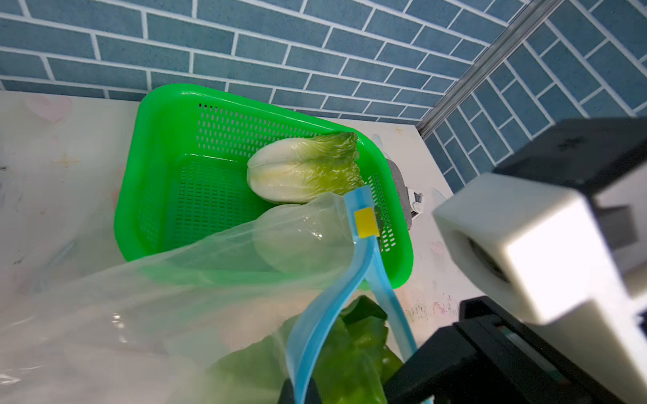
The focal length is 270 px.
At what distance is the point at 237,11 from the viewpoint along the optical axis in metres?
0.397

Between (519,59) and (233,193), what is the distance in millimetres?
669

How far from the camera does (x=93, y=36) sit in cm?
34.7

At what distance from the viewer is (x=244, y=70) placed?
471mm

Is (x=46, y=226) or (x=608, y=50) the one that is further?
(x=608, y=50)

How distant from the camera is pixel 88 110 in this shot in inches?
14.85

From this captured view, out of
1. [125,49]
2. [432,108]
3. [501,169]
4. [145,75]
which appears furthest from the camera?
[432,108]

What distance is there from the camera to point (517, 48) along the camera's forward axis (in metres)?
0.659

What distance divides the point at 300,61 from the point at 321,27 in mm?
61

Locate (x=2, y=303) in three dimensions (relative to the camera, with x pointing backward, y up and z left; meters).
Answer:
(-0.235, -0.095, 0.326)

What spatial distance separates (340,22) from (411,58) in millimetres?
199

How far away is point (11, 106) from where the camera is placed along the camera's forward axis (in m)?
0.335

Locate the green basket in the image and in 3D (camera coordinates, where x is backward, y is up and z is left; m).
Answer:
(128, 221), at (-0.244, -0.017, 0.190)

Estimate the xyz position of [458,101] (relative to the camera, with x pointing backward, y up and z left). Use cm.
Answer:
(-75.2, 23.5, -33.9)

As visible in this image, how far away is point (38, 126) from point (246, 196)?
28.7 cm

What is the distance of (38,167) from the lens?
313 millimetres

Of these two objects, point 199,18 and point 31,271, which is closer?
point 31,271

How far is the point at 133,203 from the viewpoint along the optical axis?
0.255 metres

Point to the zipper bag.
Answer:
[172,300]
